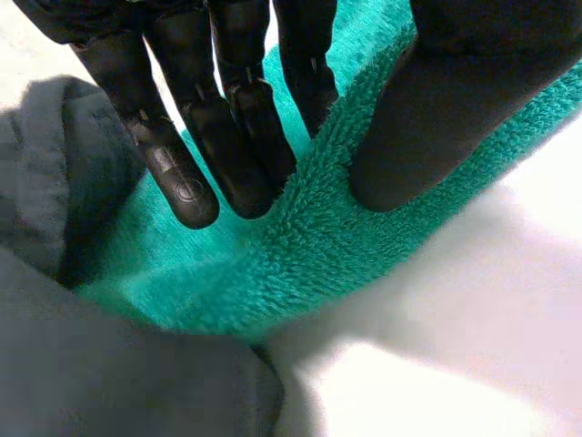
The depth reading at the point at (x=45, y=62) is 19.3 inches.
